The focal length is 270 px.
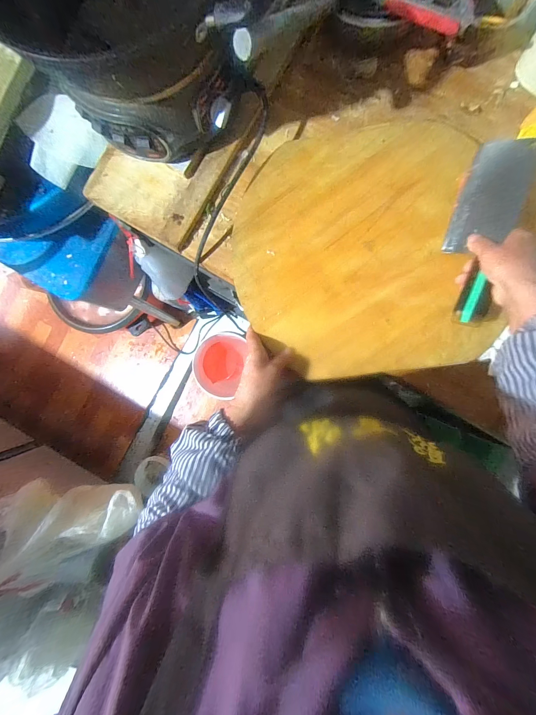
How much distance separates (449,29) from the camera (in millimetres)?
329

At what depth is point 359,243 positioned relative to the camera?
400 mm

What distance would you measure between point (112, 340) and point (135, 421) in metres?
0.35

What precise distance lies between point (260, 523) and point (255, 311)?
0.28m

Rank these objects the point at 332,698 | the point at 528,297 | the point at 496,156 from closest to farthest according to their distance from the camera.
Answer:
the point at 332,698 < the point at 528,297 < the point at 496,156

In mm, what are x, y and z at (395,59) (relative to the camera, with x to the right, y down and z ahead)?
(191, -446, 403)

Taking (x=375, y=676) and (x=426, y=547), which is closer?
(x=375, y=676)

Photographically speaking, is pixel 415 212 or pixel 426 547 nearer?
pixel 426 547

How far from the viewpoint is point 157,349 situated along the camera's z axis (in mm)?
1154

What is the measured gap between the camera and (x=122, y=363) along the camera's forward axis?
114.3 cm

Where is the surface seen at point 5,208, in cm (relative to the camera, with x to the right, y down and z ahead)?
(-45.4, -25.7, 46.4)

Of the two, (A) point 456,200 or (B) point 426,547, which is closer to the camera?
(B) point 426,547

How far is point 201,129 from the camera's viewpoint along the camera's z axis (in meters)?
0.37

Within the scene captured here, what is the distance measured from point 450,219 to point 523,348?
21.9 cm

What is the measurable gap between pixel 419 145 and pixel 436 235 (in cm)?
13.1

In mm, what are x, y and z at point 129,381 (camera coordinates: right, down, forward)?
(-586, 100, 1139)

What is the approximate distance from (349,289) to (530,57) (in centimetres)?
38.4

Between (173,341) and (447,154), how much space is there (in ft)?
3.37

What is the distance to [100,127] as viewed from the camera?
35.9cm

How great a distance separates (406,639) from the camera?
0.13 m

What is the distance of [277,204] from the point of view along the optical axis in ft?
1.32

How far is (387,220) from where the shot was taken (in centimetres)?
39.9

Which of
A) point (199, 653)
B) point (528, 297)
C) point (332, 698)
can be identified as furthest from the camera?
point (528, 297)
